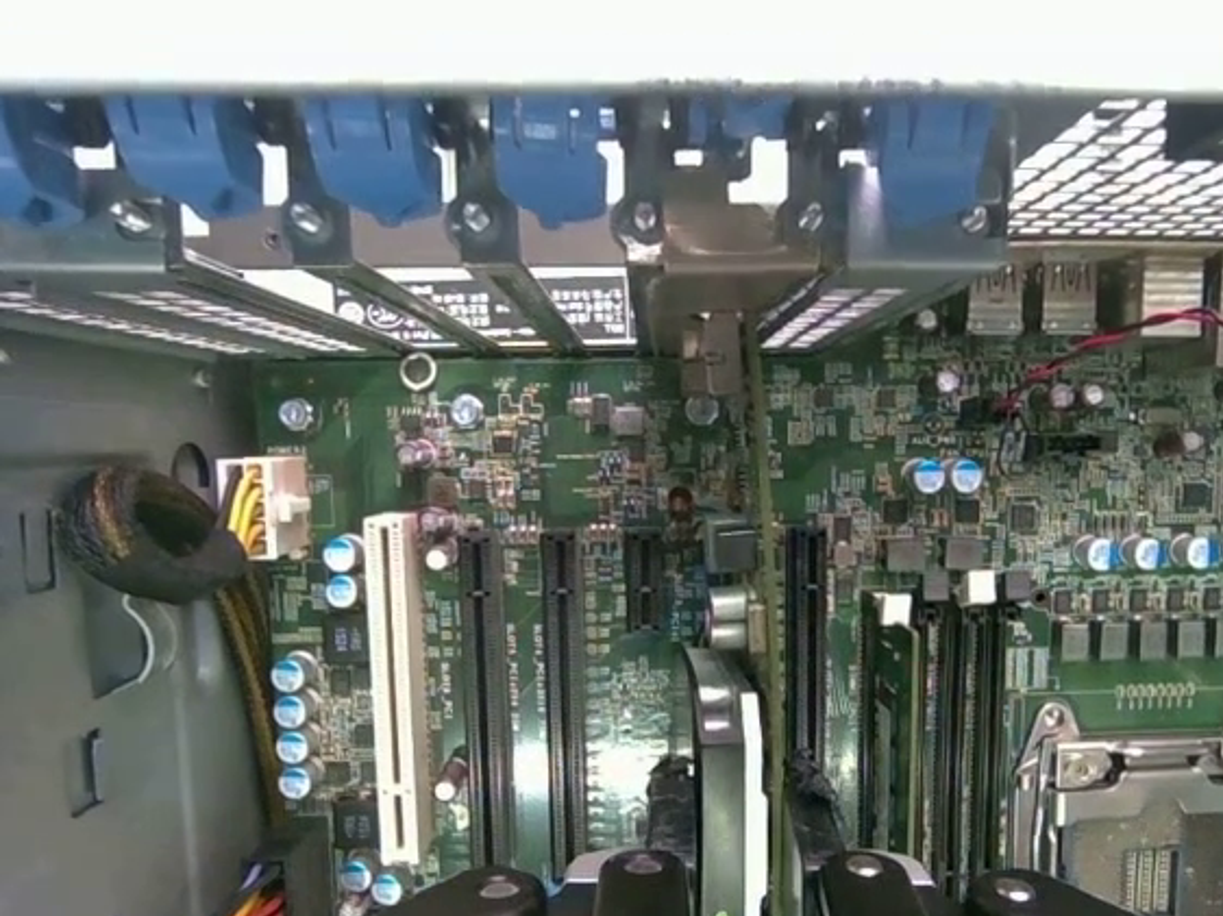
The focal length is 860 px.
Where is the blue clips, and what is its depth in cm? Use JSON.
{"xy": [556, 142], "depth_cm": 9.0}
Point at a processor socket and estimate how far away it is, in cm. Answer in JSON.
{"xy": [1150, 817], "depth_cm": 22.9}
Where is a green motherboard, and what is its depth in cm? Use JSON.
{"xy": [1089, 468], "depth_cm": 22.1}
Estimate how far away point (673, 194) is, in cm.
10.4
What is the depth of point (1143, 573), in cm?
22.4
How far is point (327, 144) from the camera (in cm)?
8.9
